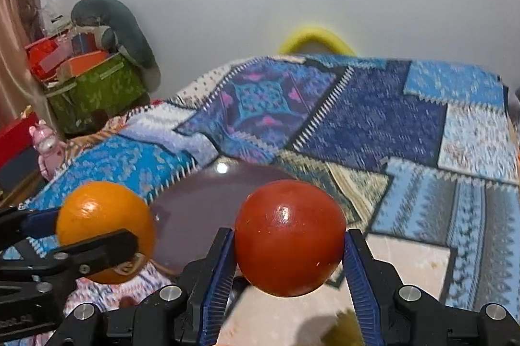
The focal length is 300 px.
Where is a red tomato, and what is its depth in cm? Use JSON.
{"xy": [289, 227], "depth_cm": 10.5}
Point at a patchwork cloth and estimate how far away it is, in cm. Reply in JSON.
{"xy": [411, 145], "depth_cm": 40.1}
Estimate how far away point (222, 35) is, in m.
1.330
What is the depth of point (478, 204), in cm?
28.6
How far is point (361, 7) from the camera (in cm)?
110.7
